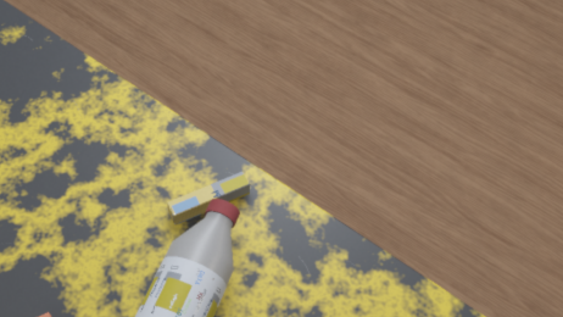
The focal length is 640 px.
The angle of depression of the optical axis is 58 deg.
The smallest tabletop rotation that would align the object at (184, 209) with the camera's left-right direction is 27 deg.
